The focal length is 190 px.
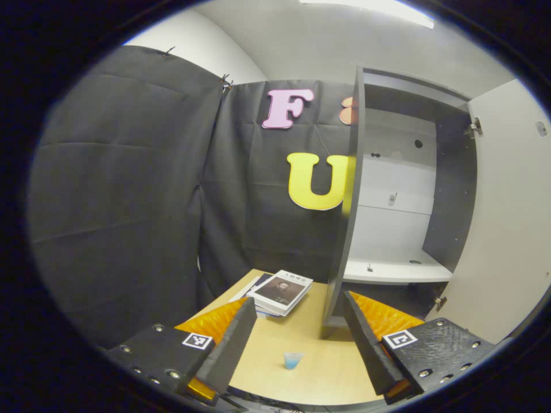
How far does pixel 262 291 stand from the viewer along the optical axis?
635 millimetres

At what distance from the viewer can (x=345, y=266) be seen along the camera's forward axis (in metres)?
0.394

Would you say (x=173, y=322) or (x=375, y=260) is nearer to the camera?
(x=375, y=260)

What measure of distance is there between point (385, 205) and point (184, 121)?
115.5 centimetres

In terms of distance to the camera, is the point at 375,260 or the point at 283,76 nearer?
the point at 375,260

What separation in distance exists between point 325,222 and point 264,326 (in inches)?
24.55

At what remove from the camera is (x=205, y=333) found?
84 mm

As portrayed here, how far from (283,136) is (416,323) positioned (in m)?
1.059

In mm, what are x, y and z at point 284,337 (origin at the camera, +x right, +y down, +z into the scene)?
(13, 530, 496)

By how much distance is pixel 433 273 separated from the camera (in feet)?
1.124

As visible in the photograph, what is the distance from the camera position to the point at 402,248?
0.591m

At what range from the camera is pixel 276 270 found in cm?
98.6

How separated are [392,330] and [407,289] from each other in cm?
73.5

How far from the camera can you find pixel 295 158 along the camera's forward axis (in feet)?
3.084

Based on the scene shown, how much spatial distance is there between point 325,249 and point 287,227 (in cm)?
24.0

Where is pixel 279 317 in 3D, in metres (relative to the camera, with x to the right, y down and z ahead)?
(0.000, 0.470, 0.569)

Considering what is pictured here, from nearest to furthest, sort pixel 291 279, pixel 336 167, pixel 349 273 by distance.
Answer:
pixel 349 273, pixel 291 279, pixel 336 167

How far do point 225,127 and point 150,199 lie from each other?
26.28 inches

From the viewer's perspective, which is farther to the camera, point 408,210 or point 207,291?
point 207,291

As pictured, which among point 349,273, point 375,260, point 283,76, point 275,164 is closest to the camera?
point 349,273

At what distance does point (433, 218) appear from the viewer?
0.529 meters

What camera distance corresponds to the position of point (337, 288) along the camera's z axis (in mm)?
406

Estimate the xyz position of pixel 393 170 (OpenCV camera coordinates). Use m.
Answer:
(0.462, -0.169, 0.605)
